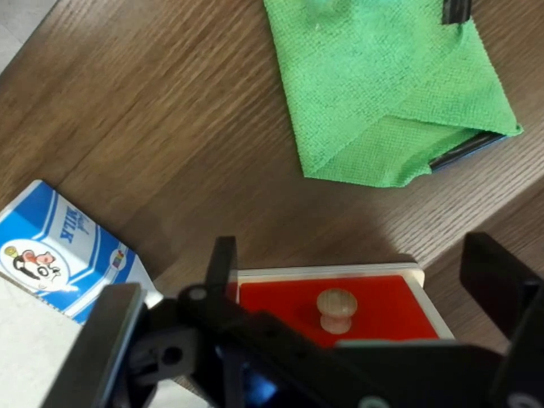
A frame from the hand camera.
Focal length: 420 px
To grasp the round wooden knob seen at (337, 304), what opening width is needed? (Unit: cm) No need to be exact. Approximately 2 cm.
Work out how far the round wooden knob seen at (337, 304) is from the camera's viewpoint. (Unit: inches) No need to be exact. 10 in from the camera.
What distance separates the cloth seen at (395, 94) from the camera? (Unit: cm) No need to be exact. Roughly 24 cm.
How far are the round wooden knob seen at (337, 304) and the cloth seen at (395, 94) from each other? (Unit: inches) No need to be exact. It comes to 5 in.
